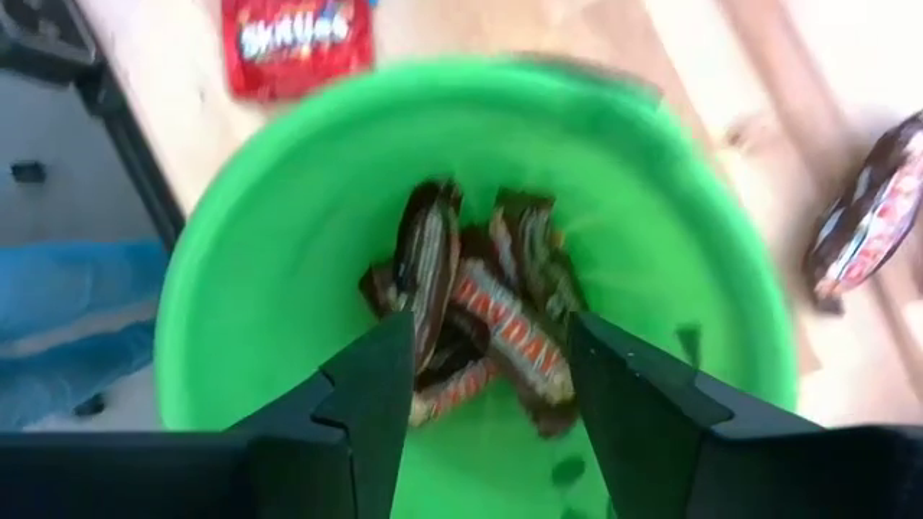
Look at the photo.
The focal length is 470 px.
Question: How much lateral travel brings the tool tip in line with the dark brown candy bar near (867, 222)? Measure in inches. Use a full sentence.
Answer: The left/right displacement of the dark brown candy bar near (867, 222) relative to the tool tip is 6.6 inches to the right.

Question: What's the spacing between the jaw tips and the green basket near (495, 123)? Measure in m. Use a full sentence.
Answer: From the fingertips, the distance to the green basket near (495, 123) comes to 0.060 metres.

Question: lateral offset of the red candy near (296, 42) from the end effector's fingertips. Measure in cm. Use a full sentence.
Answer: I need to move sideways to line up with the red candy near (296, 42), and the move is 9.7 centimetres to the left.

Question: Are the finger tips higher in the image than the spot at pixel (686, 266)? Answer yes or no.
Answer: No.

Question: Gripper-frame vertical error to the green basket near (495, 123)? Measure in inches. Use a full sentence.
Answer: The TCP, moving up or down in gripper coordinates to center on the green basket near (495, 123), needs to go 1.7 inches up.

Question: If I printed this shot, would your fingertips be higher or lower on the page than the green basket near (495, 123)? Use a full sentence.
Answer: The fingertips are lower in the shot.

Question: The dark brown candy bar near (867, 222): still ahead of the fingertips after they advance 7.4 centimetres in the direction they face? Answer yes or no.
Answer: yes

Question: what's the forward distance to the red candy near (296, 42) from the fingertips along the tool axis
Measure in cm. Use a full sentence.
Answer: The gripper's remaining advance to be level with the red candy near (296, 42) is 17.6 centimetres.

